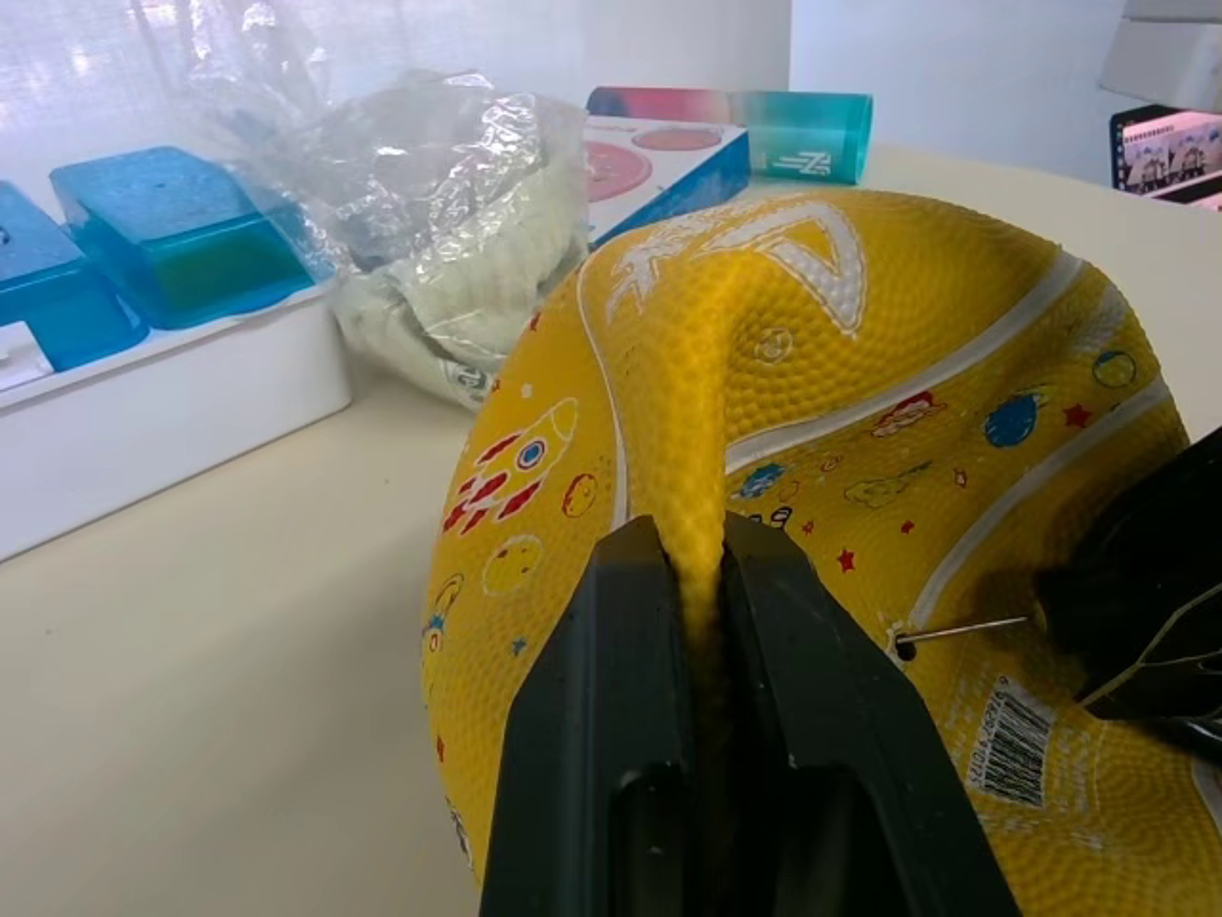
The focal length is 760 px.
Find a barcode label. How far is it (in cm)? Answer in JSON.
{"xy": [1016, 726], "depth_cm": 15.8}
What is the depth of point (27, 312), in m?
0.273
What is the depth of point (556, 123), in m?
0.357
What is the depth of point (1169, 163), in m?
1.039
